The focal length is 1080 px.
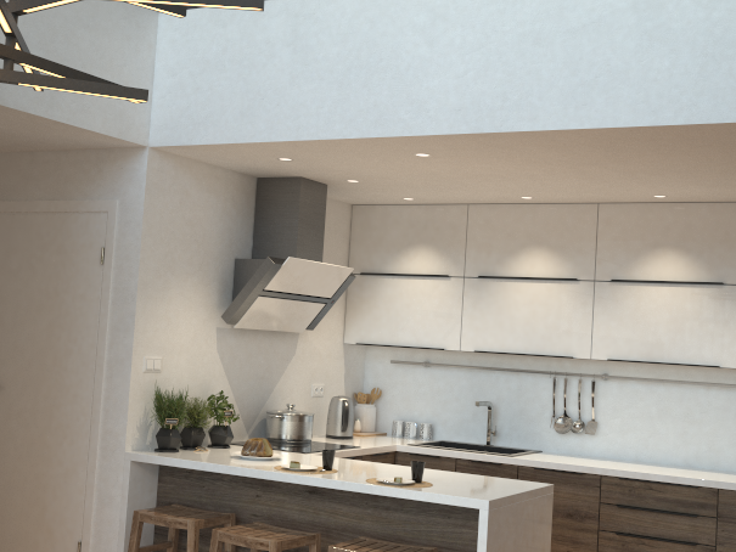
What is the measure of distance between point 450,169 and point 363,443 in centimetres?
196

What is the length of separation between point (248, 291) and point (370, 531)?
162 cm

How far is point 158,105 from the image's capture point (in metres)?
5.53

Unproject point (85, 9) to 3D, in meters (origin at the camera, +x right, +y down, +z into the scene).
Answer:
(-1.34, -1.27, 5.13)

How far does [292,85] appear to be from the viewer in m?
5.13

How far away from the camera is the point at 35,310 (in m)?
5.82

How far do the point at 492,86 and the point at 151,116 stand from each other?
1885 mm

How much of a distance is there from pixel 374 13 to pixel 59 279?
222 cm

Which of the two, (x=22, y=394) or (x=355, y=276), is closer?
(x=22, y=394)

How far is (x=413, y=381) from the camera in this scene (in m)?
7.36

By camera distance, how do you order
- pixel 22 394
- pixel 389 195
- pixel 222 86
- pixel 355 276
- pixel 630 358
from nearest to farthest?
pixel 222 86, pixel 22 394, pixel 630 358, pixel 389 195, pixel 355 276

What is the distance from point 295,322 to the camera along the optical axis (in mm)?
6553

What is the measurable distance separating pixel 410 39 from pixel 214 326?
6.87 ft

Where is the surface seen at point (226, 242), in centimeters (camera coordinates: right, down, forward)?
(-80, -19, 613)

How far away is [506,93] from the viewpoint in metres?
4.59

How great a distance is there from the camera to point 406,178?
237 inches

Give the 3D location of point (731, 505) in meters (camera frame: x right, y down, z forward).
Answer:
(1.94, 1.22, 5.72)

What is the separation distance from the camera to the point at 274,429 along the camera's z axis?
6.33m

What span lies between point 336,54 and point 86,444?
93.0 inches

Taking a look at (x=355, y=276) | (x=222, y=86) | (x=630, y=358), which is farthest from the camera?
(x=355, y=276)

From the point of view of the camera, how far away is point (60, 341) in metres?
5.72

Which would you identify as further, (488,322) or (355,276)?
(355,276)

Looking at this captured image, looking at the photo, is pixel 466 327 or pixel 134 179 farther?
pixel 466 327
